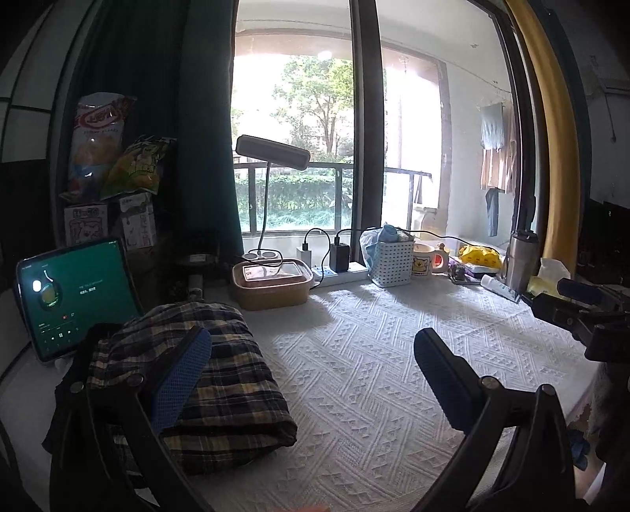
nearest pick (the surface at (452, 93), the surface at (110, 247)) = the surface at (110, 247)
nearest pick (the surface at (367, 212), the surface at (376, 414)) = the surface at (376, 414)
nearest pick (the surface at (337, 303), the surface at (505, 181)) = the surface at (337, 303)
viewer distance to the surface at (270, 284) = 0.471 m
